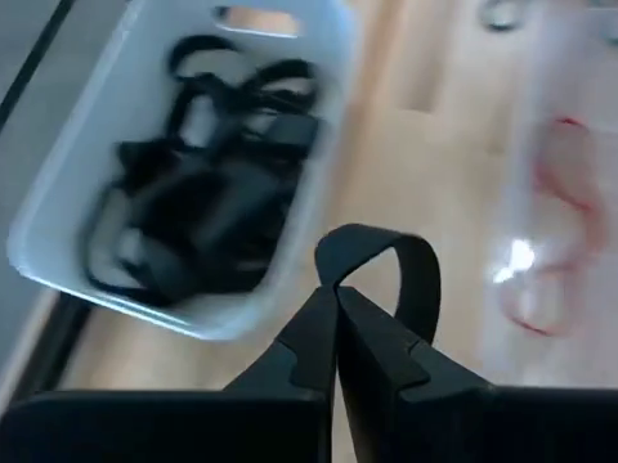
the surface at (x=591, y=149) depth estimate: 26.3 centimeters.
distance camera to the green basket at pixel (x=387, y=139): No green basket visible.
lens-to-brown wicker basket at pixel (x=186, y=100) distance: Not in the image.
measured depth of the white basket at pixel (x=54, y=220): 22.8 centimeters.
